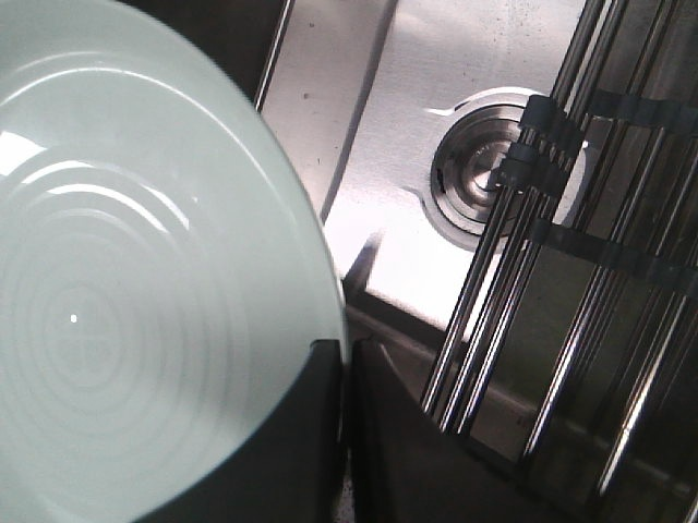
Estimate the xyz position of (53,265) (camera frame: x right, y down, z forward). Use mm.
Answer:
(-81, 6, 150)

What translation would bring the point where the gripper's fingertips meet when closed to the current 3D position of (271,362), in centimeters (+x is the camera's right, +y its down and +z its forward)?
(-1.9, 0.0, 1.3)

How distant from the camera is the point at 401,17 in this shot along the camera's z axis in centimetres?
50.9

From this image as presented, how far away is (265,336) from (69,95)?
0.276 feet

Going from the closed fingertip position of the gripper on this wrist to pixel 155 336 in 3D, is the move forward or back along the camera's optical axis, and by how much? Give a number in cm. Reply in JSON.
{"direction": "forward", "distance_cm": 2.2}

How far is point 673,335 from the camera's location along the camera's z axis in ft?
0.844

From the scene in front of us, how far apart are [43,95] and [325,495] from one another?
0.448 feet

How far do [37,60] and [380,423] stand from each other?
13.4 centimetres

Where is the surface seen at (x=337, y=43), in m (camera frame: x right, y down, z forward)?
(-0.010, -0.204, 0.548)

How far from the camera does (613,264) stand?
27.0cm

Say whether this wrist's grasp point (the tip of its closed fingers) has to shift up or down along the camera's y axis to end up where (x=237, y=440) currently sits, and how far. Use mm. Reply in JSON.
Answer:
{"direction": "down", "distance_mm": 20}

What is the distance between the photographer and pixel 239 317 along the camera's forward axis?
0.136m

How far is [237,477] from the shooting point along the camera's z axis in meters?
0.067

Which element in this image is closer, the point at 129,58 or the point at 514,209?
the point at 129,58

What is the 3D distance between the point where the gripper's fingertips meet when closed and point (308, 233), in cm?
3.4

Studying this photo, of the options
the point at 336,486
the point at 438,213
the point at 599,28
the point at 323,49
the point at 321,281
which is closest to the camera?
the point at 336,486

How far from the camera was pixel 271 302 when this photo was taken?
13.4 centimetres

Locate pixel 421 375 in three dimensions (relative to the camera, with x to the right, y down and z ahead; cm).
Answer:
(6.4, 11.4, 46.3)

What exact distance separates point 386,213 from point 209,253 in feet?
1.217

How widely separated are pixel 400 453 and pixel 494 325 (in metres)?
0.226

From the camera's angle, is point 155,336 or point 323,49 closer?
point 155,336

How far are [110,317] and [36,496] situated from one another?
0.198 ft

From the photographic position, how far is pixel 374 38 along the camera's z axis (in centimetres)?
52.4

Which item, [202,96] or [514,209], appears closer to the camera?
[202,96]

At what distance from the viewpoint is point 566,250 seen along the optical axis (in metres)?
0.286

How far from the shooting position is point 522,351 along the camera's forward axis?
42.0 centimetres

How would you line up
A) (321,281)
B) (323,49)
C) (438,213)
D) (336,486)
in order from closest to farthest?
(336,486) → (321,281) → (438,213) → (323,49)
